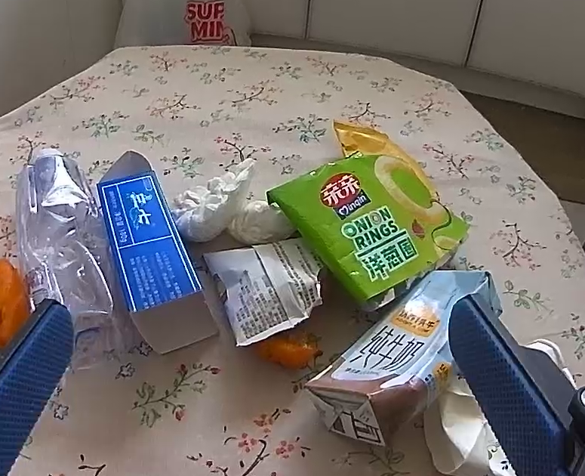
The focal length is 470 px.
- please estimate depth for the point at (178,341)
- 26.3 cm.
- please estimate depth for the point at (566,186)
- 88.4 cm.
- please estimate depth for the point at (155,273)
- 24.1 cm.
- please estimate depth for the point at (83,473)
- 20.9 cm.
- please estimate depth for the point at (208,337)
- 27.7 cm.
